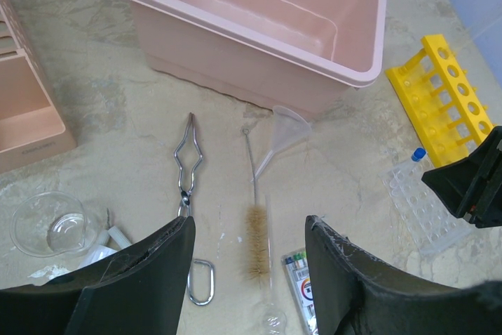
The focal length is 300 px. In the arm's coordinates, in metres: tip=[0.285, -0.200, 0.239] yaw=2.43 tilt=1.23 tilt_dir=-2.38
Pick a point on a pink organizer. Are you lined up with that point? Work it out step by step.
Pink organizer: at (15, 133)
Where the gripper would land if it went straight down: (204, 263)
Gap right in the image ≈ -0.222 m
Gap up in the image ≈ 0.133 m
Image right, in the arm's axes = (cos(yaw), sin(yaw)) = (cos(2.43), sin(2.43)) = (-0.757, 0.653)
Image up, in the arm's axes = (-sin(yaw), cos(yaw)) = (-0.653, -0.757)
Move = gap right × image right + gap up × image up = -0.222 × (-0.757, 0.653) + 0.133 × (-0.653, -0.757) = (0.081, -0.246) m
New position = tip + move = (0.285, -0.200) + (0.081, -0.246) = (0.366, -0.446) m
Distance to move = √(0.081² + (-0.246)²) = 0.259 m
Lined up (within 0.02 m)? 0.259 ≥ 0.02, so no
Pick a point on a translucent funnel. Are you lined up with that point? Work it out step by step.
Translucent funnel: at (292, 128)
Where the gripper would land if it went straight down: (204, 263)
Gap right in the image ≈ 0.111 m
Gap up in the image ≈ 0.192 m
Image right, in the arm's axes = (cos(yaw), sin(yaw)) = (cos(2.43), sin(2.43)) = (-0.757, 0.653)
Image up, in the arm's axes = (-sin(yaw), cos(yaw)) = (-0.653, -0.757)
Move = gap right × image right + gap up × image up = 0.111 × (-0.757, 0.653) + 0.192 × (-0.653, -0.757) = (-0.209, -0.073) m
New position = tip + move = (0.285, -0.200) + (-0.209, -0.073) = (0.076, -0.273) m
Distance to move = √((-0.209)² + (-0.073)²) = 0.221 m
Lined up (within 0.02 m)? 0.221 ≥ 0.02, so no
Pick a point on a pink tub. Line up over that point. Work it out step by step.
Pink tub: at (275, 52)
Where the gripper would land if it went straight down: (204, 263)
Gap right in the image ≈ 0.042 m
Gap up in the image ≈ 0.189 m
Image right, in the arm's axes = (cos(yaw), sin(yaw)) = (cos(2.43), sin(2.43)) = (-0.757, 0.653)
Image up, in the arm's axes = (-sin(yaw), cos(yaw)) = (-0.653, -0.757)
Move = gap right × image right + gap up × image up = 0.042 × (-0.757, 0.653) + 0.189 × (-0.653, -0.757) = (-0.155, -0.116) m
New position = tip + move = (0.285, -0.200) + (-0.155, -0.116) = (0.130, -0.316) m
Distance to move = √((-0.155)² + (-0.116)²) = 0.194 m
Lined up before moving (within 0.02 m)? 0.194 ≥ 0.02, so no
